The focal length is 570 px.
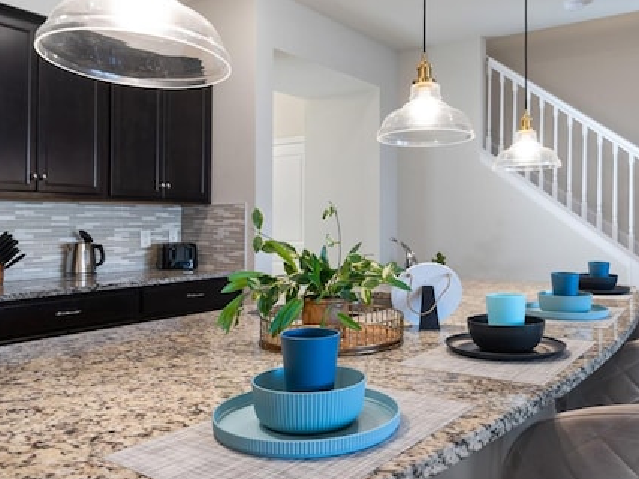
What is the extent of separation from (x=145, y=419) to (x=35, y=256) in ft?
9.54

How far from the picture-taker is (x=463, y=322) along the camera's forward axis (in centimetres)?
178

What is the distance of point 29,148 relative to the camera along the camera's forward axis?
124 inches

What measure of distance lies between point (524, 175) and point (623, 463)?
13.3ft

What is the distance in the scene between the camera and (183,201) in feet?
13.0

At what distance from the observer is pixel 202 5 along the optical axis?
162 inches

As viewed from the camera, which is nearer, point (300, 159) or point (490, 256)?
point (490, 256)

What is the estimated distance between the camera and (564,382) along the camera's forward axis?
3.61 ft

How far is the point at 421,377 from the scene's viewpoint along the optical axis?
3.74ft

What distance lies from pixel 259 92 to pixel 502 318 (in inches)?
112

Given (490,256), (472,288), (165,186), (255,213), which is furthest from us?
(490,256)

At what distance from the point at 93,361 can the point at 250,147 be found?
2663mm

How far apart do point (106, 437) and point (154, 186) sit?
10.1 ft

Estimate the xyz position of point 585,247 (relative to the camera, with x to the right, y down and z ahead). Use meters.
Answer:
(2.04, 0.06, 4.22)

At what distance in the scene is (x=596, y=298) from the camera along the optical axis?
7.48 feet

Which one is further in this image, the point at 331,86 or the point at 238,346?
the point at 331,86

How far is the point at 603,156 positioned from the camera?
5.03 meters

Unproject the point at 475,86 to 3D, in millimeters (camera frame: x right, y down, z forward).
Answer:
(1335, -1315, 4756)

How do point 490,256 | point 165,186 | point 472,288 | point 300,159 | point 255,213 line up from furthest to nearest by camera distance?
point 300,159
point 490,256
point 165,186
point 472,288
point 255,213

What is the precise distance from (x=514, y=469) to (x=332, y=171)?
4369 millimetres

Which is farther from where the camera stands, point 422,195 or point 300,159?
point 300,159

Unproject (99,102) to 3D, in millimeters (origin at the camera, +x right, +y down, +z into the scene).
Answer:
(-1284, -808, 3449)

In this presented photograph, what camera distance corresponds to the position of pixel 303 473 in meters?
0.70
